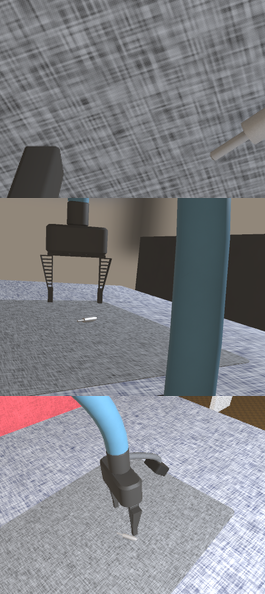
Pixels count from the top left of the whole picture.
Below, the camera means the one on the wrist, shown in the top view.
Question: Estimate the camera's range to the spot at [137, 53]. [centimeters] Digits only.
Answer: 16.4

Question: Estimate the camera's range to the spot at [47, 19]. [centimeters] Digits only.
Answer: 15.7

Question: Estimate the camera's range to the spot at [160, 88]. [centimeters] Digits only.
Answer: 17.2

Question: Estimate the camera's range to the spot at [118, 88]. [centimeters] Digits only.
Answer: 17.2

Question: Estimate the camera's range to the spot at [172, 70]. [centimeters] Digits only.
Answer: 16.8

